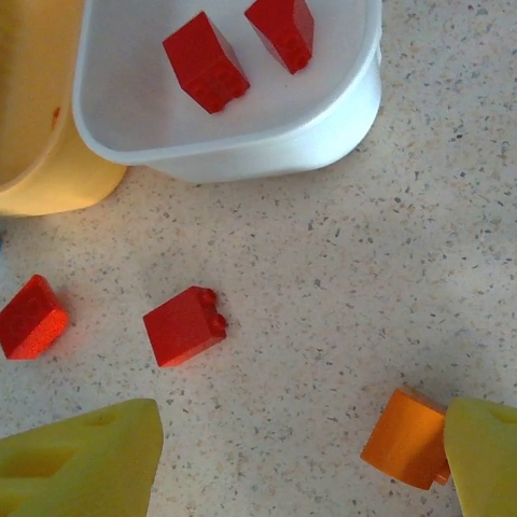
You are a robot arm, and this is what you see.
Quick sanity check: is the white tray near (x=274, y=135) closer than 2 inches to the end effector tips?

Nope.

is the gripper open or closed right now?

the gripper is open.

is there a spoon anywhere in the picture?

no, there's no spoon in view.

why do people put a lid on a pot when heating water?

it keeps the heat in so the water boils faster.

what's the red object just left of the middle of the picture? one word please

block

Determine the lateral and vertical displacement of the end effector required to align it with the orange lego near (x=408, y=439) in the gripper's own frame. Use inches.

Right by 1.7 inches / down by 2.5 inches.

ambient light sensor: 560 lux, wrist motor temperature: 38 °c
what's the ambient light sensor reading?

560 lux

